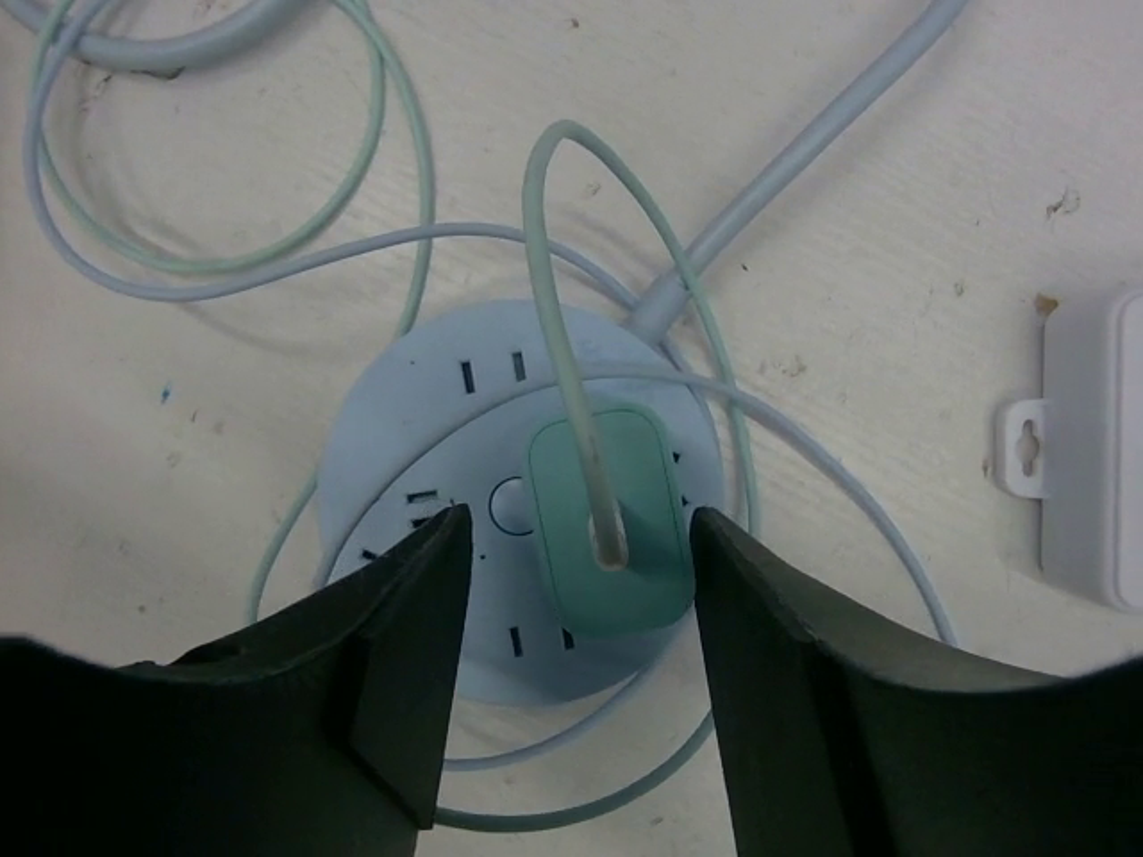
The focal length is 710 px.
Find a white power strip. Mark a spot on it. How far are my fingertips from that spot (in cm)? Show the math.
Where the fingertips would meet: at (579, 524), depth ≈ 14.9 cm
White power strip: at (1068, 445), depth ≈ 17.8 cm
Ahead = object depth - fingertip depth = 17.8 - 14.9 = 2.9 cm
Right of the fingertips ≈ 12.5 cm
Down from the fingertips ≈ -1.6 cm
Straight-line distance = sqrt(ahead^2 + right^2 + down^2) = sqrt(2.9^2 + 12.5^2 + (-1.6)^2) = 12.9 cm
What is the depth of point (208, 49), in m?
0.19
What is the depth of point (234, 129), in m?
0.20
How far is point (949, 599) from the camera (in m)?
0.20
